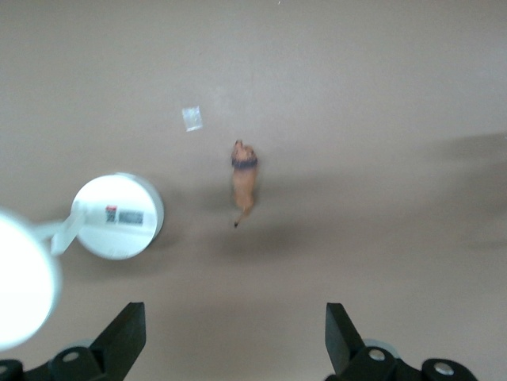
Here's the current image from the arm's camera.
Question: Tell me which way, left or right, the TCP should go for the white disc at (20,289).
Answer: left

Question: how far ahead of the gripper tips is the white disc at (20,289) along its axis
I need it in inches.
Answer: 2.8

